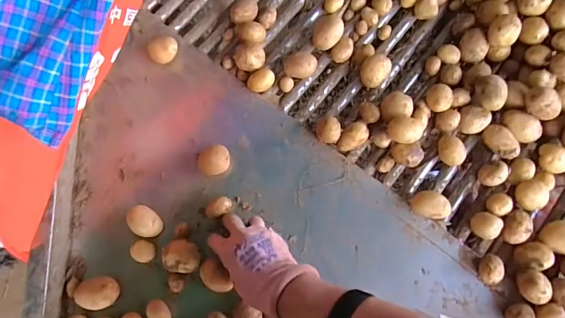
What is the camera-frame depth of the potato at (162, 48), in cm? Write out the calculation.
Opposite edges: (146, 50), (178, 50)
Actual size across the view: about 4.7 cm
Size in the image = 178 - 146 = 32 px
Focal length: about 400 px
Depth = focal length * actual size / size in the image = 400 * 4.7 / 32 = 58.8 cm
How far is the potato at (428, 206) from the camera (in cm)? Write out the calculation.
Opposite edges: (410, 199), (451, 211)
Actual size across the view: about 5.8 cm
Size in the image = sqrt((451 - 410)^2 + (211 - 199)^2) = 43 px
Depth = focal length * actual size / size in the image = 400 * 5.8 / 43 = 54.0 cm
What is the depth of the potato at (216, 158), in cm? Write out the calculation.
Opposite edges: (197, 160), (230, 160)
Actual size across the view: about 4.6 cm
Size in the image = 230 - 197 = 33 px
Depth = focal length * actual size / size in the image = 400 * 4.6 / 33 = 55.8 cm
